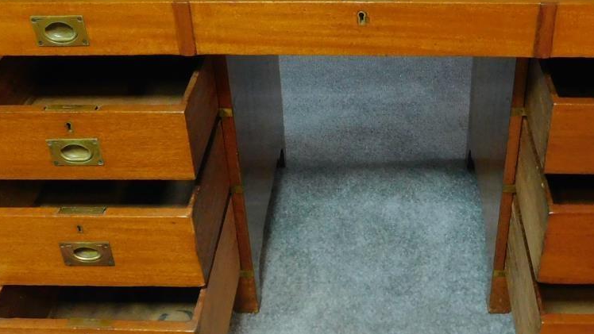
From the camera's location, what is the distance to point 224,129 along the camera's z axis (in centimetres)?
113

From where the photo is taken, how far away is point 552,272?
99 centimetres

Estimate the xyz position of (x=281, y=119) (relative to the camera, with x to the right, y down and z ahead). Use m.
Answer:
(-0.03, -0.10, 1.60)

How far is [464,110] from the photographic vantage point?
5.88 feet

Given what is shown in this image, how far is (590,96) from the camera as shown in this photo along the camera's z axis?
1.06 meters

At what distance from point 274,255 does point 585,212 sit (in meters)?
0.63

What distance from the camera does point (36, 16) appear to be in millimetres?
922

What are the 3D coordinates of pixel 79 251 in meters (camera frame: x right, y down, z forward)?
(-0.28, 0.11, 1.01)

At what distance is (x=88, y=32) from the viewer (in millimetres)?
932

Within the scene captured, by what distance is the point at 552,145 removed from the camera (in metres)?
0.92

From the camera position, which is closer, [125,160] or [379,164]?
[125,160]

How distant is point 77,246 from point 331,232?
574mm

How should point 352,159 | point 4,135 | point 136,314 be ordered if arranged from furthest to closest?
1. point 352,159
2. point 136,314
3. point 4,135

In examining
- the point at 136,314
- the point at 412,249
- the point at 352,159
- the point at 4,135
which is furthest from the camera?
the point at 352,159

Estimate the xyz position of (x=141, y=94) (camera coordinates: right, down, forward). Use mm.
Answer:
(-222, -106, 1130)

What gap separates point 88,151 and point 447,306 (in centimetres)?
64

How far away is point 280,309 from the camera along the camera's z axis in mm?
1295

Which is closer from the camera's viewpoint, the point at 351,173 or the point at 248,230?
the point at 248,230

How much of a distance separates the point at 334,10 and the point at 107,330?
490 millimetres

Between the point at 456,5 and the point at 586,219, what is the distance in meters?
0.31

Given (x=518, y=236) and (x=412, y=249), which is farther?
(x=412, y=249)

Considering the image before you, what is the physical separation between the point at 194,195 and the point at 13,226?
22 cm

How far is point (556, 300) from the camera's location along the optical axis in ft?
3.66
